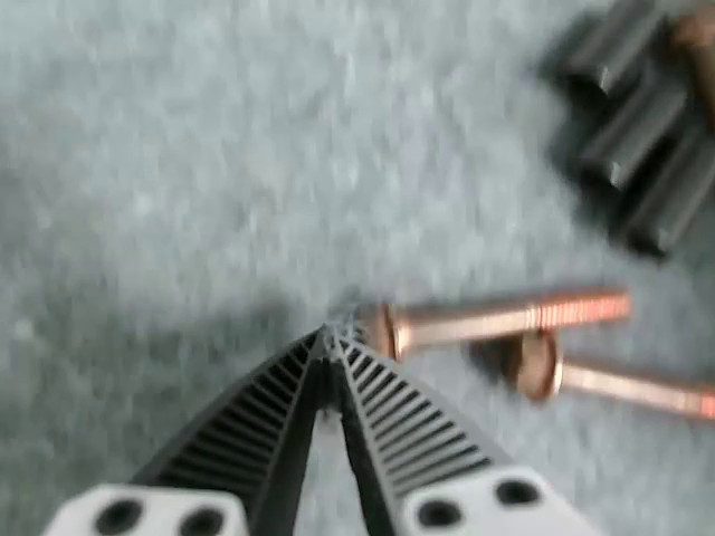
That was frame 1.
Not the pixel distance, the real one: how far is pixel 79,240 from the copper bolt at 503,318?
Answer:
12.7 cm
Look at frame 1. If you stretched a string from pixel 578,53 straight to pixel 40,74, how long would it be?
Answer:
17.1 cm
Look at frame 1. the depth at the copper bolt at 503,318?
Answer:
13.4 cm
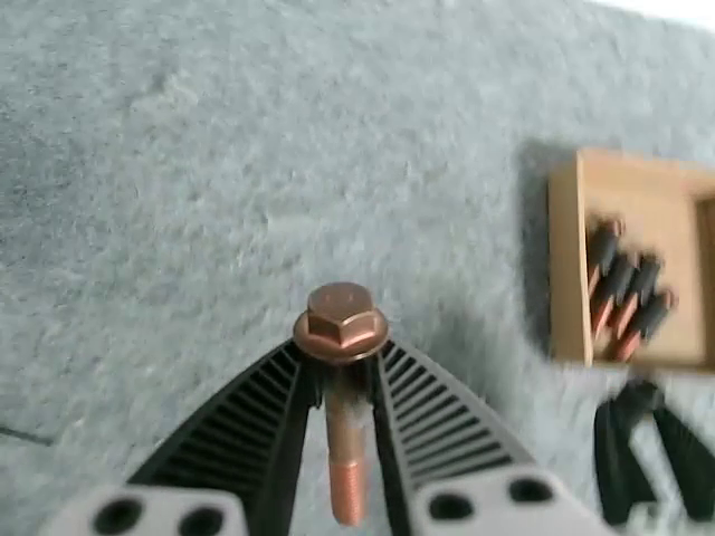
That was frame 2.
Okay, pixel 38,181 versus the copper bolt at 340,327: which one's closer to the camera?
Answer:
the copper bolt at 340,327
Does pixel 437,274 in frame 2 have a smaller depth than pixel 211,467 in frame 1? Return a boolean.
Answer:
false
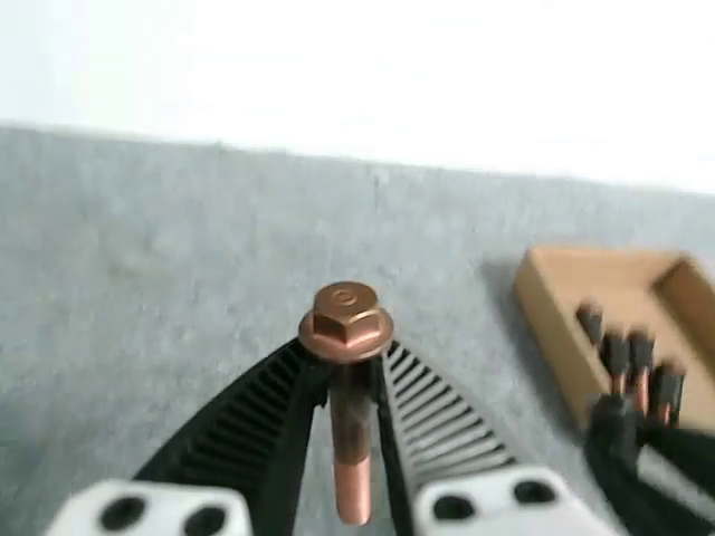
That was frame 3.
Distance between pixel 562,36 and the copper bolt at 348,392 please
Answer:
47.2 cm
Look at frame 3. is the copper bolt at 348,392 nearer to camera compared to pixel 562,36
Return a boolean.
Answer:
true
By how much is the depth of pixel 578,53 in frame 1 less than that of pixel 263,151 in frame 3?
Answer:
36.0 cm
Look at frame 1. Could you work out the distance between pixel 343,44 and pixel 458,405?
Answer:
11.8 cm
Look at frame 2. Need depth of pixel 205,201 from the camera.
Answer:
33.7 cm
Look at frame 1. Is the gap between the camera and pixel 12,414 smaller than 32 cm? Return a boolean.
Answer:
true
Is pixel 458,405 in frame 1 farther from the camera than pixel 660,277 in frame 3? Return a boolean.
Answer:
false
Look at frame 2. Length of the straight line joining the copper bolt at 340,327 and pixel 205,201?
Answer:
25.4 cm
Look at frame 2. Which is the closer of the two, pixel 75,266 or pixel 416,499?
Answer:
pixel 416,499
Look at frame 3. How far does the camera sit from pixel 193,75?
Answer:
45.5 cm
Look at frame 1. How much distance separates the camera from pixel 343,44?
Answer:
16.4 cm
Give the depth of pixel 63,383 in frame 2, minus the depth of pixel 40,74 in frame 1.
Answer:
13.2 cm
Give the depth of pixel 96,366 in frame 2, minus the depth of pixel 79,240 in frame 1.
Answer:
14.9 cm
